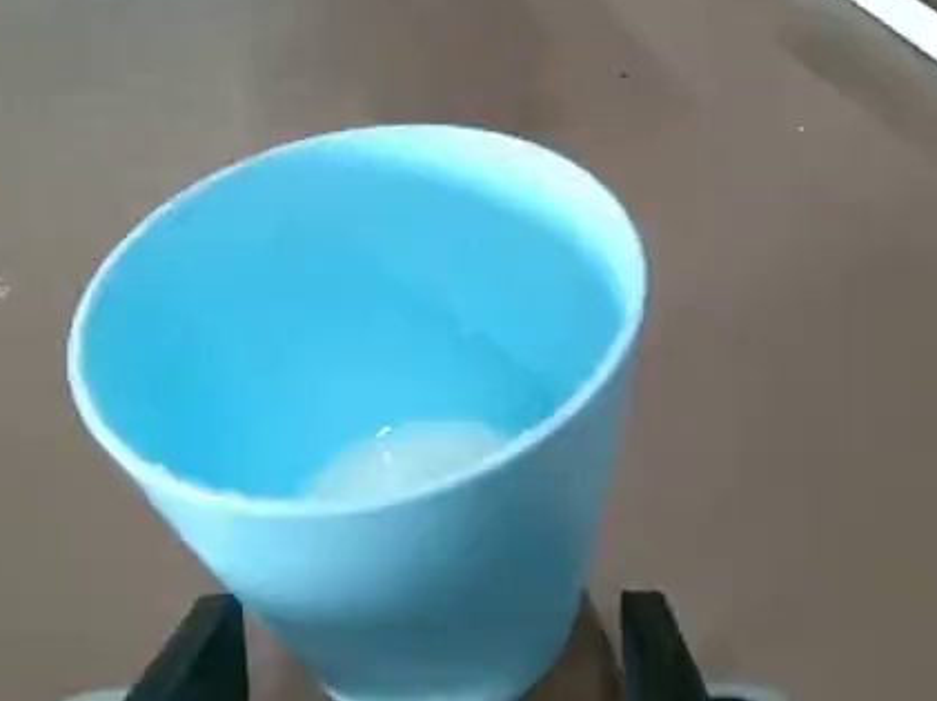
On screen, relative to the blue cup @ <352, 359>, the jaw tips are lower.
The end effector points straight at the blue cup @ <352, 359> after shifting 1.6 centimeters to the left and 4.5 centimeters up.
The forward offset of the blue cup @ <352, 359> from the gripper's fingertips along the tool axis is 1.1 centimeters.
